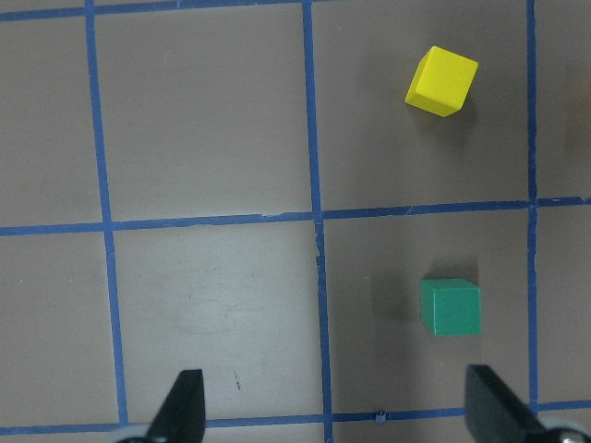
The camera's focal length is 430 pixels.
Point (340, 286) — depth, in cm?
approx. 48.9 centimetres

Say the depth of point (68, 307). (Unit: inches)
approx. 19.4 inches

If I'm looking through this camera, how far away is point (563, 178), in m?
approx. 0.474 metres

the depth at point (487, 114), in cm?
approx. 46.7 centimetres

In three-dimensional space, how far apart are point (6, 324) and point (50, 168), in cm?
approx. 18.9 centimetres

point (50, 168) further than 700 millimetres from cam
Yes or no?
no

